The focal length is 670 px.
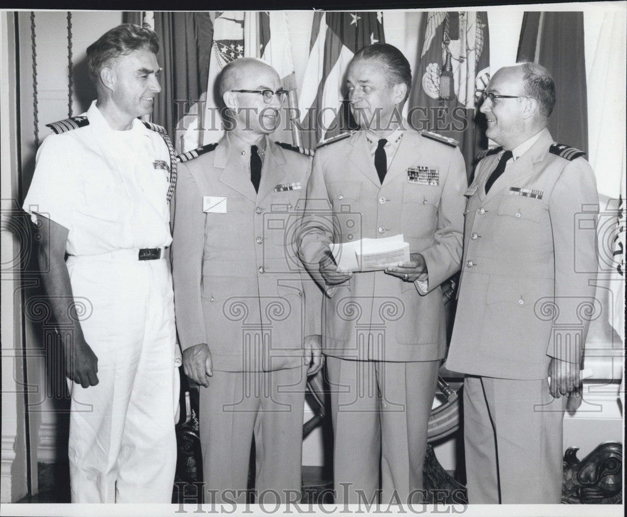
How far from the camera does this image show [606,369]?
9.52 ft

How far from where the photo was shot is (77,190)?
2.74m

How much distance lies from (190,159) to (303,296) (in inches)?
29.6

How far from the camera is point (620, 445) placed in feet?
9.58

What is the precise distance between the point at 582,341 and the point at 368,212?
1031 millimetres

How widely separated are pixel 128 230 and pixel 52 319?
1.74 ft

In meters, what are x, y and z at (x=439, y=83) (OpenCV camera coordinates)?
(0.54, -0.75, 2.88)

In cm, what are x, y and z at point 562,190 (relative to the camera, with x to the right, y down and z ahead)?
(100, -27, 269)

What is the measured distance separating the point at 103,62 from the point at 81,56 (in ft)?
0.47

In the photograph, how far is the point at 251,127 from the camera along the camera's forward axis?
9.32 feet

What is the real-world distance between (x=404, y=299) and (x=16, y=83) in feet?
6.25

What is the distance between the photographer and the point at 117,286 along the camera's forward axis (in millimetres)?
2746

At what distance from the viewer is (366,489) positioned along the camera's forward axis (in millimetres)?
2809

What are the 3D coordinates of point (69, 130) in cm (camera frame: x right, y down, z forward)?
(-101, -53, 278)

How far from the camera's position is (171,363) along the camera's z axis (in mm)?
2807

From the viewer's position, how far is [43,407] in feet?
9.62

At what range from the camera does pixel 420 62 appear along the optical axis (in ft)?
9.52

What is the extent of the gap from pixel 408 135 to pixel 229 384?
4.25 feet
